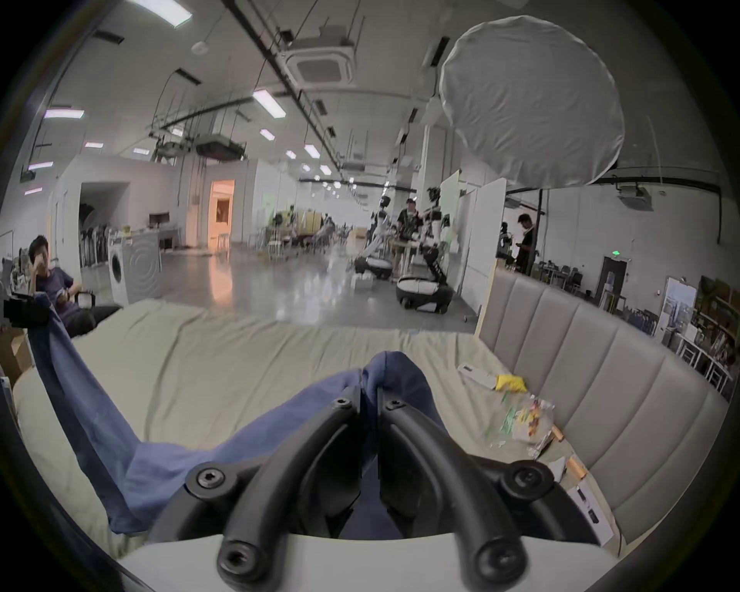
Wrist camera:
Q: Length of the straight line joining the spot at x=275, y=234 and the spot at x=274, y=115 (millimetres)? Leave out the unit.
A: 3245
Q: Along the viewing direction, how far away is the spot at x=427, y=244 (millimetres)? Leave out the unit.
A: 2459
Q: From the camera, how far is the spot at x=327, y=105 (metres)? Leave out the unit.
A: 4.899
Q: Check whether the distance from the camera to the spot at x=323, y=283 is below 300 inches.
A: Yes.
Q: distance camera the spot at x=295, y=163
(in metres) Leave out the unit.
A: 6.515
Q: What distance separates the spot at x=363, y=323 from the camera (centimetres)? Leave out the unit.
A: 220.4
